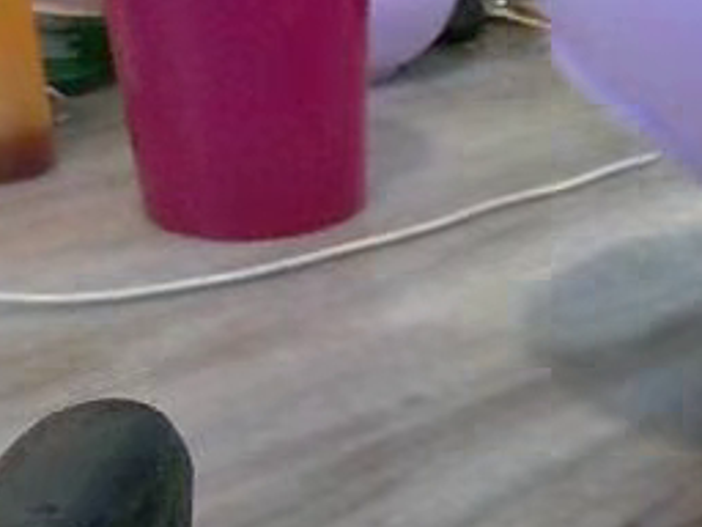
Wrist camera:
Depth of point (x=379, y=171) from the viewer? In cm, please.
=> 47.6 centimetres
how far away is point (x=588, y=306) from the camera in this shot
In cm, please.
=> 34.3 centimetres
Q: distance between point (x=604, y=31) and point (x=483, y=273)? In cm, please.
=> 16.0 centimetres
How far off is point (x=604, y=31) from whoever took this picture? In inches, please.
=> 8.6 inches
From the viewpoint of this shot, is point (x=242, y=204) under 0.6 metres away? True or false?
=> true
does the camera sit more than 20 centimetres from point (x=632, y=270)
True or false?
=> true
